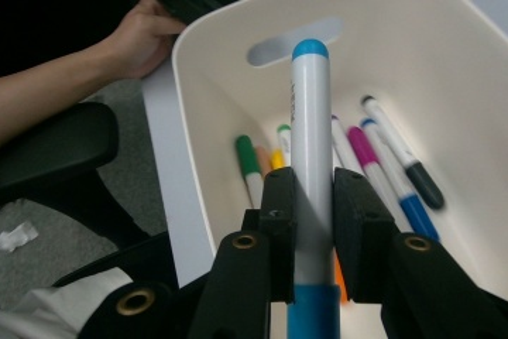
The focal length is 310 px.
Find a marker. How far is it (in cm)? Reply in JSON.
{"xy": [415, 173], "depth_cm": 27.1}
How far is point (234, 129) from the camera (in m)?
0.281
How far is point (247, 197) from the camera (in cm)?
24.9
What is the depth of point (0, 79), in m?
0.324
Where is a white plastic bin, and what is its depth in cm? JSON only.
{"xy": [487, 117], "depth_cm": 20.5}
